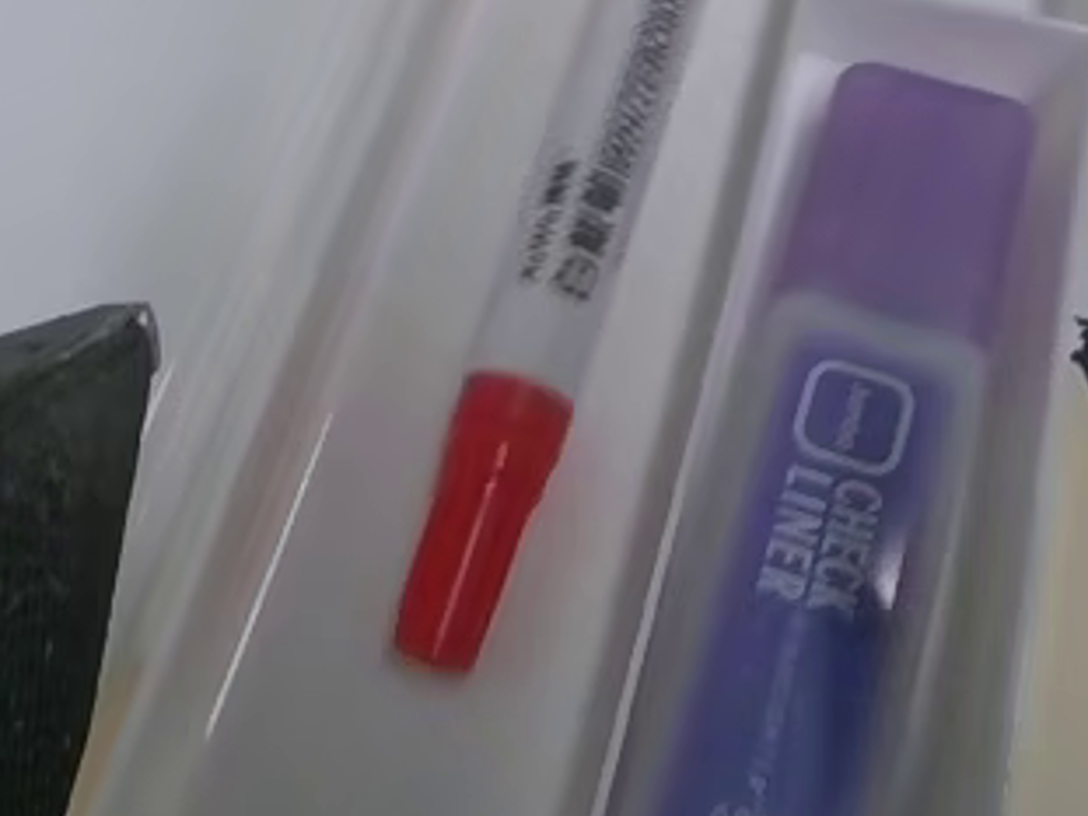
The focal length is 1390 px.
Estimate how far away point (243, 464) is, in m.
0.167
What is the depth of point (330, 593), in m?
0.162
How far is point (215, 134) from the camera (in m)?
0.178
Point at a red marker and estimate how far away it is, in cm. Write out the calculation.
Location: (582, 190)
Edge pixels: (525, 205), (625, 237)
Size in pixels = sqrt((625 - 525)^2 + (237 - 205)^2) = 105 px
True size: about 1.4 cm
Depth = focal length * true size / size in pixels = 1390 * 1.4 / 105 = 18.5 cm
